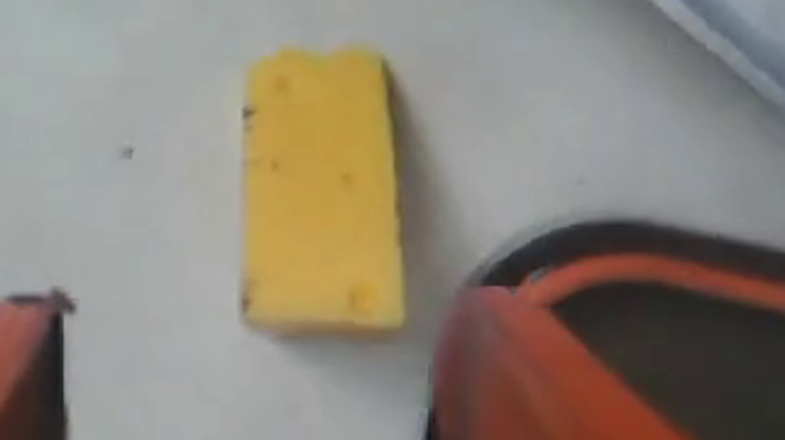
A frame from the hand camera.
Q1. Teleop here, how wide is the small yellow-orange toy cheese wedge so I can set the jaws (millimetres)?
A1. 33 mm

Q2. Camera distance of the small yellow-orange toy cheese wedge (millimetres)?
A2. 254 mm

